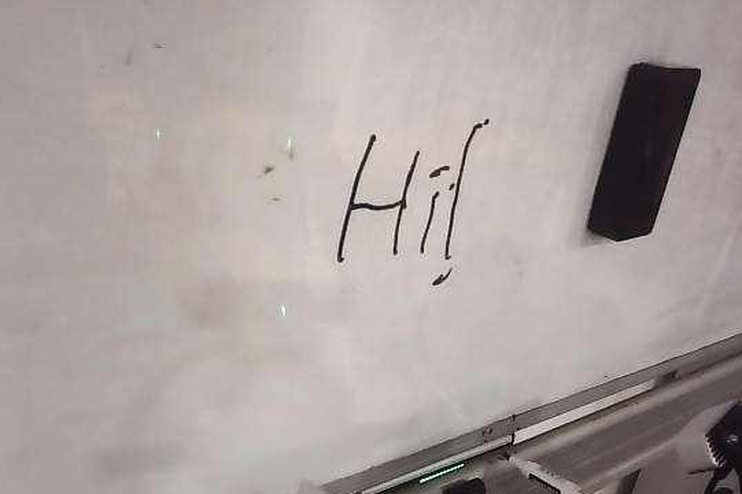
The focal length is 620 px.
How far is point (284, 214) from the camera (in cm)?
32.4
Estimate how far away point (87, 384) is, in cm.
30.2
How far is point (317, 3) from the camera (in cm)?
28.6
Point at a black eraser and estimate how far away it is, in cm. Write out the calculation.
Pixel: (657, 95)
Opposite edges: (614, 240), (666, 67)
Size in the image = √((666 - 614)² + (240 - 67)²) = 181 px
Real size ≈ 12.6 cm
Depth = focal length · real size / size in the image = 620 · 12.6 / 181 = 43.2 cm
